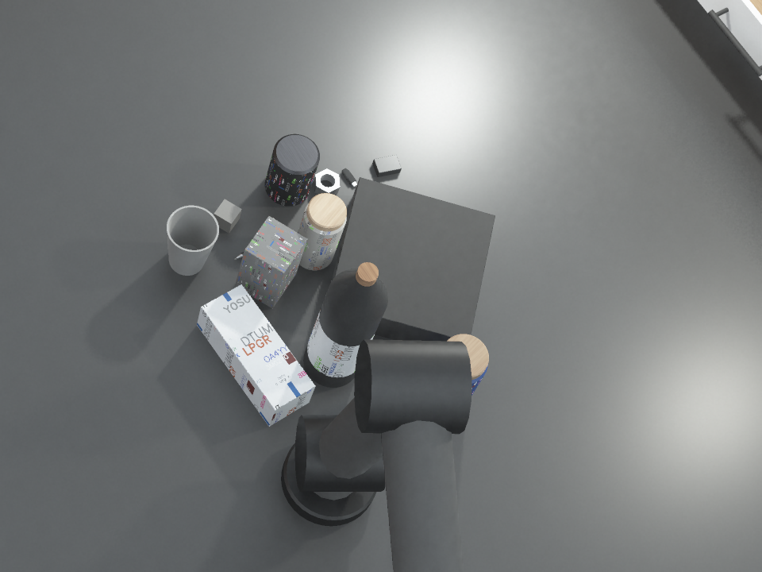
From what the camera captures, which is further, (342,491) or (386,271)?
(386,271)

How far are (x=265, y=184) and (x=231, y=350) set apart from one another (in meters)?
0.327

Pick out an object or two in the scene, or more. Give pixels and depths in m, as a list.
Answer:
- jar [321,229]: 2.655 m
- nut [328,177]: 2.844 m

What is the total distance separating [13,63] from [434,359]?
1129 millimetres

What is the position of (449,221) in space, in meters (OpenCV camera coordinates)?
(0.109, -0.103, 2.789)

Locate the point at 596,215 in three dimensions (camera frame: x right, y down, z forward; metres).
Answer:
(0.360, -0.117, 2.922)

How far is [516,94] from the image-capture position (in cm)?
299.9

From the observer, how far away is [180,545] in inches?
99.80

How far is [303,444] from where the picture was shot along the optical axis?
248.5 cm

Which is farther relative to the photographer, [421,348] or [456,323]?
[456,323]

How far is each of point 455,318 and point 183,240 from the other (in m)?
0.441

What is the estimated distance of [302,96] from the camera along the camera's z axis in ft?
9.562

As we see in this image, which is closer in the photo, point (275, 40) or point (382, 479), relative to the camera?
point (382, 479)

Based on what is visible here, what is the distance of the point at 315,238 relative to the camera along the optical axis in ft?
8.784

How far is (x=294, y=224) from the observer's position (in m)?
2.805

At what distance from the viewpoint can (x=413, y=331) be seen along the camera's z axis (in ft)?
8.886

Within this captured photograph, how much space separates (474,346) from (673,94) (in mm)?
732

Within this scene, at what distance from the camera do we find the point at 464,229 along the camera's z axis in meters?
2.787
